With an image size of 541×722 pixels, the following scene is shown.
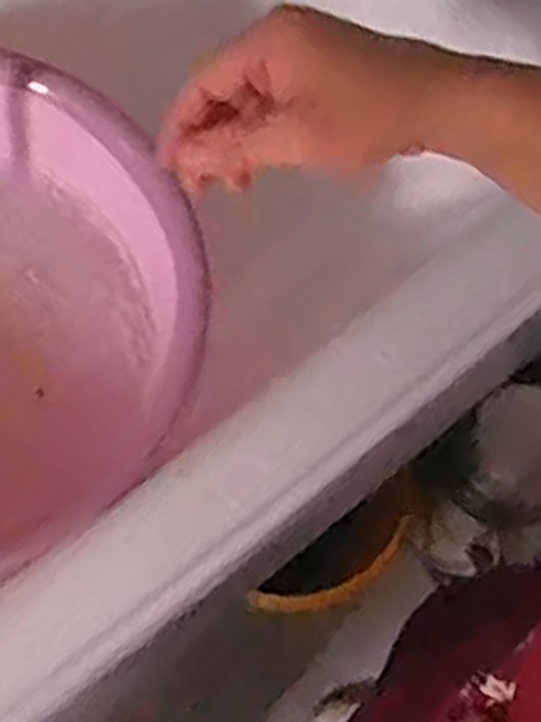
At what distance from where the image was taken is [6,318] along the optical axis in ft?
2.156

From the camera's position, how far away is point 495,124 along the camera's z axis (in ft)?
1.329

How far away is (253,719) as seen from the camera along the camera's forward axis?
4.423 feet

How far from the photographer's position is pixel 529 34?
0.628 m

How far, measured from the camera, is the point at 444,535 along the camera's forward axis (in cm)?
126.1

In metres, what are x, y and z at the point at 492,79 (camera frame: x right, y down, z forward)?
(0.088, -0.113, 0.399)

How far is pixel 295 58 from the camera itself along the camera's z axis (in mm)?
401

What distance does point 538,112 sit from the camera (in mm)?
401

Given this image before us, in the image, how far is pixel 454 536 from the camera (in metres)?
1.251

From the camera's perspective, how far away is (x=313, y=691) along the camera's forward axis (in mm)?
1352

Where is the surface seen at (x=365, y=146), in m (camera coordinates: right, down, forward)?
(0.039, -0.089, 0.411)

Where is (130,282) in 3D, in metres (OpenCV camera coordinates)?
(-0.089, -0.051, 0.645)
